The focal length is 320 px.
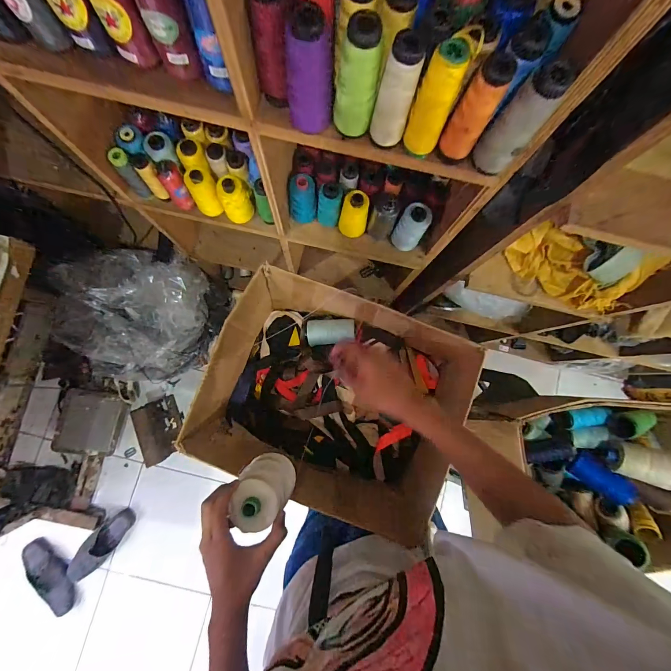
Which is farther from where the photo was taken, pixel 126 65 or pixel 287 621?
pixel 287 621

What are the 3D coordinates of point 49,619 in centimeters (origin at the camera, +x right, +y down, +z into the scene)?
(-105.3, 104.5, 116.1)

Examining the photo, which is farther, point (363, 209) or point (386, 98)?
point (363, 209)

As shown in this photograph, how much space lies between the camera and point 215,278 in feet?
4.374

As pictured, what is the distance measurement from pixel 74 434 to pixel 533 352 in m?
1.874

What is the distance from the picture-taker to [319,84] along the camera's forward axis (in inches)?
13.41

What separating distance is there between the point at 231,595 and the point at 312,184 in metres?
0.656

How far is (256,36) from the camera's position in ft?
1.081

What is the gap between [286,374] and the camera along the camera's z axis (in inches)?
29.03

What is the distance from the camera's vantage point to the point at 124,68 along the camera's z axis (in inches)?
15.54

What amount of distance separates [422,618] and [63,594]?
63.15 inches

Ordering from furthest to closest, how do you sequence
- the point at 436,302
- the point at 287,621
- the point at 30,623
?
the point at 30,623 → the point at 436,302 → the point at 287,621

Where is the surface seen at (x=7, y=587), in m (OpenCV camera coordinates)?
(-1.210, 0.930, 1.164)

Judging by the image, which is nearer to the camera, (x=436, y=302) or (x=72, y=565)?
(x=436, y=302)

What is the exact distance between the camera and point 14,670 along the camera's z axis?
3.868ft

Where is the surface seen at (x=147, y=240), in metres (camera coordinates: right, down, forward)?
(-0.580, -0.293, 0.975)

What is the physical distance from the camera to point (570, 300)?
721 mm

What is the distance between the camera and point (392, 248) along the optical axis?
2.395ft

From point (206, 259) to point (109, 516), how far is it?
3.526 feet

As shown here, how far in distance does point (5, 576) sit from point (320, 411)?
4.805ft

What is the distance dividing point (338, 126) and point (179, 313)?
2.737ft

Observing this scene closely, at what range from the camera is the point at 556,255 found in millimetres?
700

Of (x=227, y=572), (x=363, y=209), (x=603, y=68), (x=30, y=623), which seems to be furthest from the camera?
(x=30, y=623)
